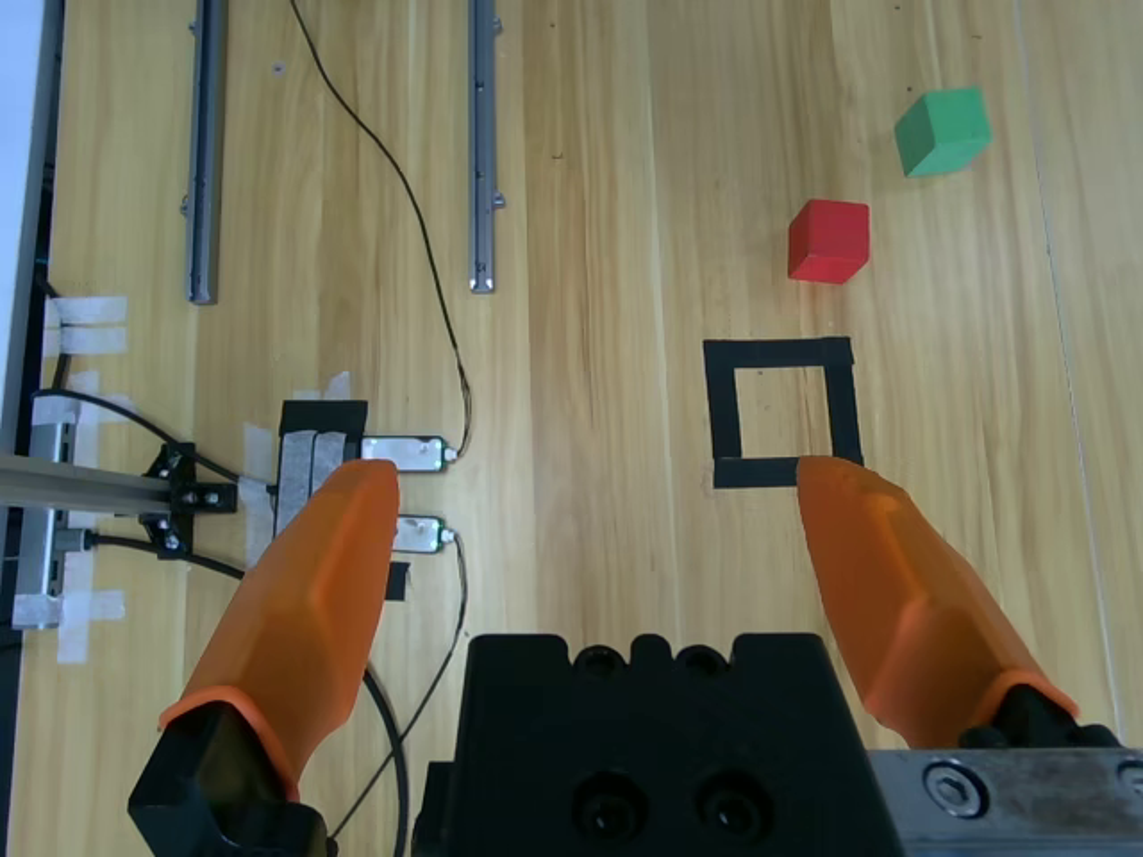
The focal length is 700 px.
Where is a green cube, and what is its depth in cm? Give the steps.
Location: (942, 133)
Edge pixels: (934, 91), (950, 170)
Apparent span = sqrt((950 - 934)**2 + (170 - 91)**2) = 81 px
Real span ~ 5.5 cm
Depth = focal length * real span / apparent span = 700 * 5.5 / 81 = 47.5 cm
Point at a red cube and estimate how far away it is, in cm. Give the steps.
Location: (827, 231)
Edge pixels: (829, 200), (829, 282)
Apparent span = 282 - 200 = 82 px
Real span ~ 5.4 cm
Depth = focal length * real span / apparent span = 700 * 5.4 / 82 = 46.1 cm
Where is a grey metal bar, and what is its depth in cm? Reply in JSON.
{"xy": [204, 186], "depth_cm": 46.7}
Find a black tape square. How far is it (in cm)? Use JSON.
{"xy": [724, 356], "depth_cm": 47.9}
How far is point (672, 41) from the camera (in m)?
0.511
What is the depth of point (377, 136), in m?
0.492
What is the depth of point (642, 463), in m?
0.467
